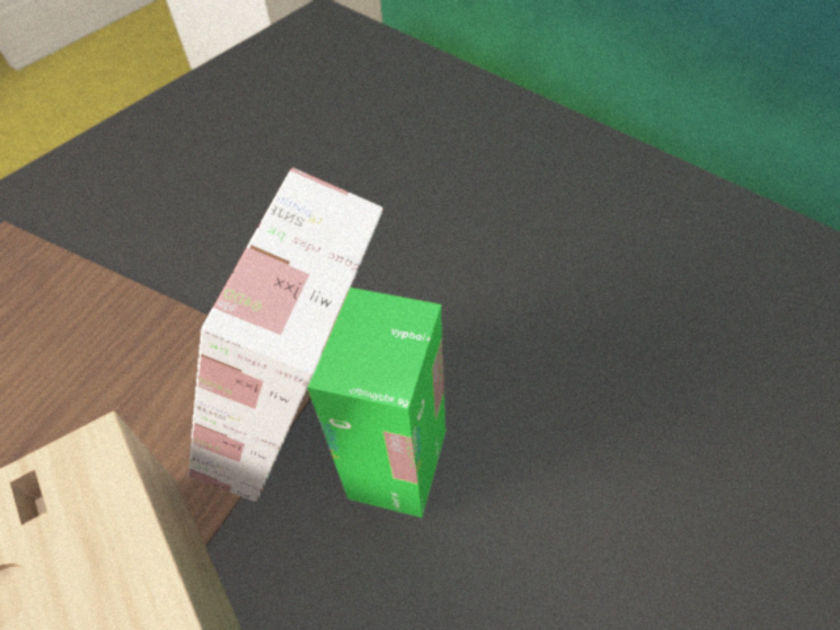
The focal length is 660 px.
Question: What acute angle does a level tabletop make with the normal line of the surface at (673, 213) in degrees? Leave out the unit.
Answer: 90

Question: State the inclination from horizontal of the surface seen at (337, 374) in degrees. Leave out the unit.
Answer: 0

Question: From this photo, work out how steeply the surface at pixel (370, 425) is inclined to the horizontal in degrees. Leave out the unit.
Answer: 90

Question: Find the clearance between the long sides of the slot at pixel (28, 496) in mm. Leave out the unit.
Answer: 9

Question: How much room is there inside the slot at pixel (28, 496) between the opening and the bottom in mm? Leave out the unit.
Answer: 18

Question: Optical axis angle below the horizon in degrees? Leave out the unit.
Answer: 54

